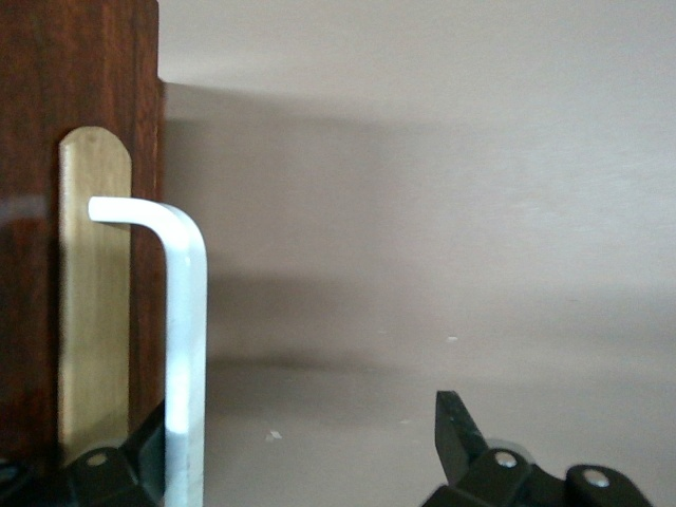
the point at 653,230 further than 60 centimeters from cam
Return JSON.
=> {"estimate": false}
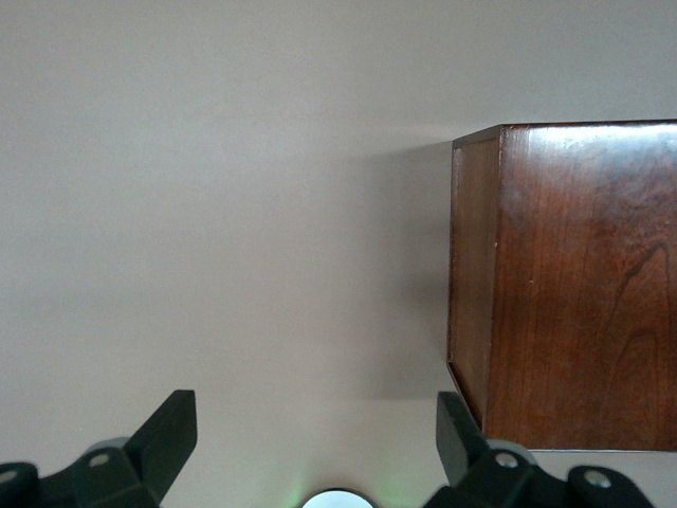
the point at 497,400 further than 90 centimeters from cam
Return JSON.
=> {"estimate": false}
